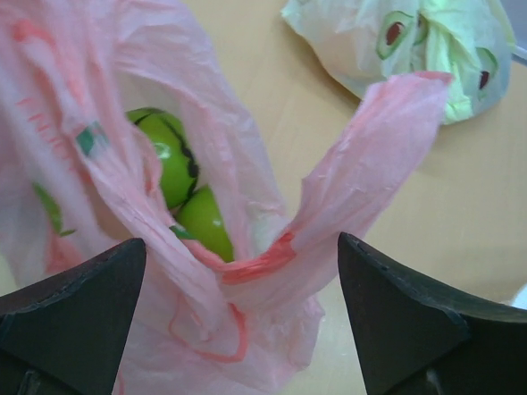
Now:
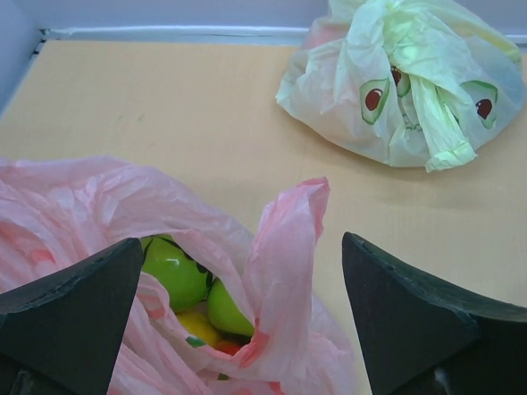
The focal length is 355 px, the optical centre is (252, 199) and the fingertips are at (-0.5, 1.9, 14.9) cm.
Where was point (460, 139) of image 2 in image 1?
[463, 96]
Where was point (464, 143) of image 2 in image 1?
[466, 100]
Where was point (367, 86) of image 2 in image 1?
[393, 16]
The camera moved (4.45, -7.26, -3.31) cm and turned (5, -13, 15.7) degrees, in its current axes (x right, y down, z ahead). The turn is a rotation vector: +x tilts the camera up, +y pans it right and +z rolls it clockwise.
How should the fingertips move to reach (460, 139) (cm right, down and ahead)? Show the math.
In image 1: (463, 96)
Lens distortion: small
Without the rotation = (463, 96) rotated by (-5, 13, -15.7) degrees = (541, 42)
Disparity in y = 42 - 139 = -97 px
Pixels from centre = 42 - 199 = -157 px
Depth = (focal length * move down - pixels from centre * move ahead) / disparity = (355 * (-7.26) - (-157) * (-3.31)) / (-97) = (-2577.3 - 519.67) / (-97) = -3096.97 / (-97) = 31.9 cm
Right of the camera ≈ 18.9 cm
Down from the camera ≈ -5.4 cm
Offset = (right, down, depth) - fingertips = (18.9, -5.4, 31.9) - (-0.5, 1.9, 14.9) = (19.4, -7.3, 17.0) cm
Is that point where the fingertips would close? no
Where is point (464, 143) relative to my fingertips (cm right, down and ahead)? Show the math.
In image 1: (466, 100)
Lens distortion: small
Without the rotation = (466, 100) rotated by (-5, 13, -15.7) degrees = (546, 45)
Disparity in y = 45 - 143 = -98 px
Pixels from centre = 45 - 199 = -154 px
Depth = (focal length * move down - pixels from centre * move ahead) / disparity = (355 * (-7.26) - (-154) * (-3.31)) / (-98) = (-2577.3 - 509.74) / (-98) = -3087.04 / (-98) = 31.5 cm
Right of the camera ≈ 19.0 cm
Down from the camera ≈ -5.0 cm
Offset = (right, down, depth) - fingertips = (19.0, -5.0, 31.5) - (-0.5, 1.9, 14.9) = (19.5, -6.9, 16.6) cm
Is that point where the fingertips would close? no
